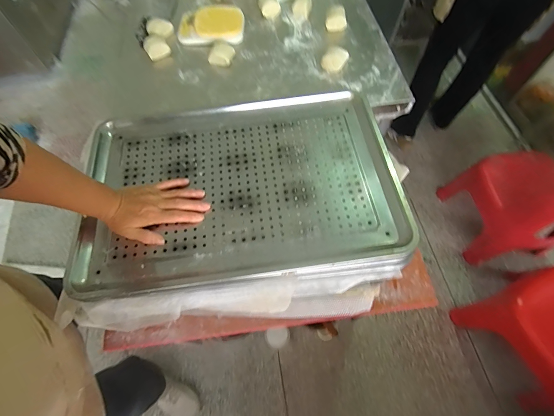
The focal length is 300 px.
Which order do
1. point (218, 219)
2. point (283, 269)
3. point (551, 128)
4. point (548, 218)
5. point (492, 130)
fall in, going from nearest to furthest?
point (283, 269)
point (218, 219)
point (548, 218)
point (551, 128)
point (492, 130)

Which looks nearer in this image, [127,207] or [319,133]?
[127,207]

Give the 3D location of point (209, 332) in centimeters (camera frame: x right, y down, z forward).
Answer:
(-14.4, 26.4, 63.0)

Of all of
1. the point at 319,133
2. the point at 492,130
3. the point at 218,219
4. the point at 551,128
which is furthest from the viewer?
the point at 492,130

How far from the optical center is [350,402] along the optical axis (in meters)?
1.119

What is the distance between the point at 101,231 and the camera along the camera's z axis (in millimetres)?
528

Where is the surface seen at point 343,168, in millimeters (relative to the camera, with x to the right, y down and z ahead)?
(133, -79, 592)

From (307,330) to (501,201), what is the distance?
0.931 metres

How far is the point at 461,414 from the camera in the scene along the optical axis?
1.081m

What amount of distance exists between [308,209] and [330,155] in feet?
0.440

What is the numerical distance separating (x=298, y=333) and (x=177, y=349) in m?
0.490

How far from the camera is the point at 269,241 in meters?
0.518

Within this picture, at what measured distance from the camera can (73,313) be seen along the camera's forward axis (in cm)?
52.4

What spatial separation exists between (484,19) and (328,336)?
4.578 ft

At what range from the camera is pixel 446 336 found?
48.00 inches

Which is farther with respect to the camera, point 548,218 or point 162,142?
point 548,218

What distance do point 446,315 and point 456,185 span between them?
592 millimetres

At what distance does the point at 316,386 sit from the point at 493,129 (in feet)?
5.647

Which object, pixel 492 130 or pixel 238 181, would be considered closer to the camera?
pixel 238 181

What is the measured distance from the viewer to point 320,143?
62.0 cm

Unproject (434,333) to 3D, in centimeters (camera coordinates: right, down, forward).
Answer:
(65.0, 51.4, 122.1)

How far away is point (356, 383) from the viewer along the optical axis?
1.148 m

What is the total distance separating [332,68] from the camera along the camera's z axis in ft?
2.711
